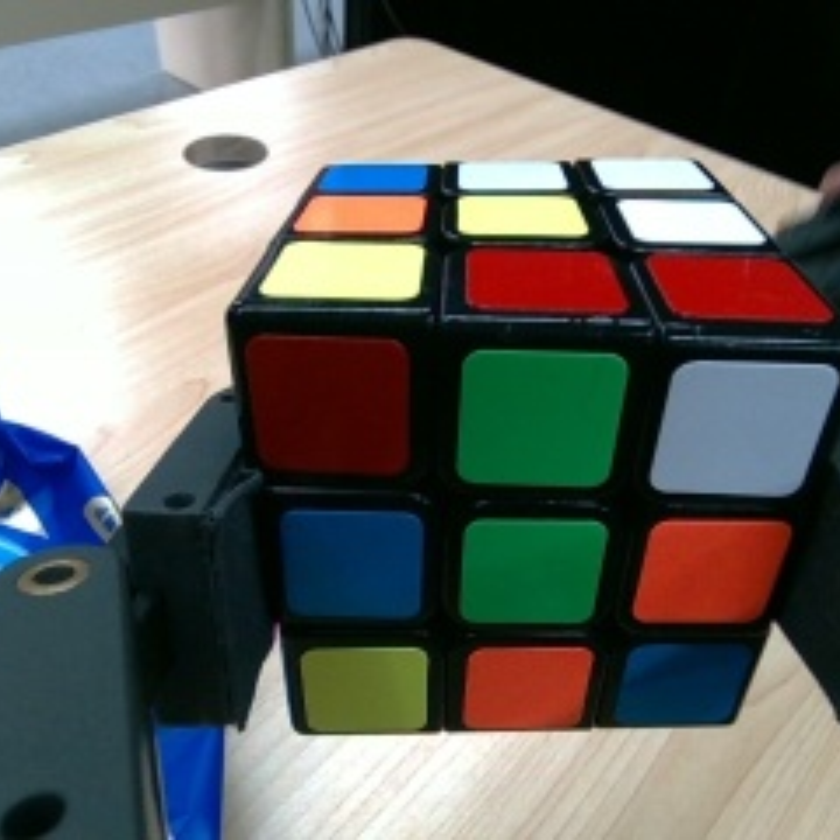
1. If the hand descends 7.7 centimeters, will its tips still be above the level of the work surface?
Yes.
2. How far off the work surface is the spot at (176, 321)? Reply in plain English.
It's 0.0 centimeters up.
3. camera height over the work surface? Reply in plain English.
It's 20.8 centimeters up.
